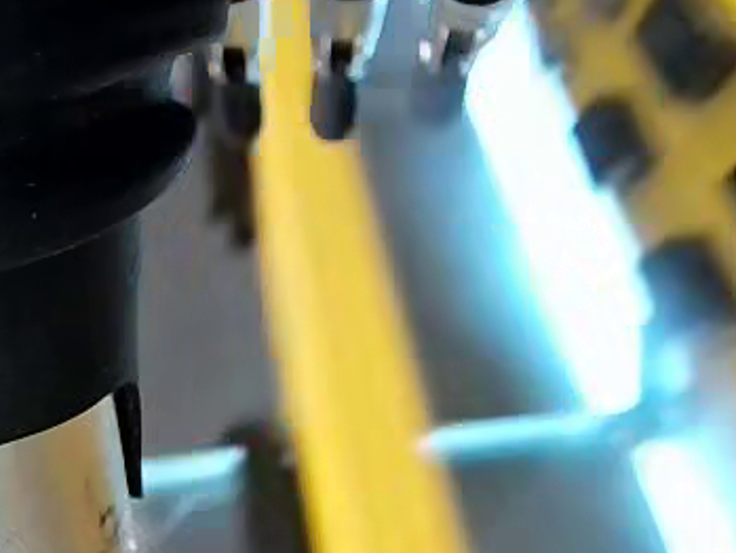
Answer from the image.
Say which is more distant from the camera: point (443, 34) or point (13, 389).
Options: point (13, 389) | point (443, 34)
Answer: point (443, 34)
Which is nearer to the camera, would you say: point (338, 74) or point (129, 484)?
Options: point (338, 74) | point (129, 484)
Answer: point (129, 484)
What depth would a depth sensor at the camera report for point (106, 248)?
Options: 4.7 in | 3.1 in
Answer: 3.1 in
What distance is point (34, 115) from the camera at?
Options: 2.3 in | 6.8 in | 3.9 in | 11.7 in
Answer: 2.3 in
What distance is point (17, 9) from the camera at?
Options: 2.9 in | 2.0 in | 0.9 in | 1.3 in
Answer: 2.0 in
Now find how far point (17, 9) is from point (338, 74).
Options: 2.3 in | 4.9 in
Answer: 4.9 in
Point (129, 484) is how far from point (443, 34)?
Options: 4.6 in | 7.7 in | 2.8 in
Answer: 4.6 in
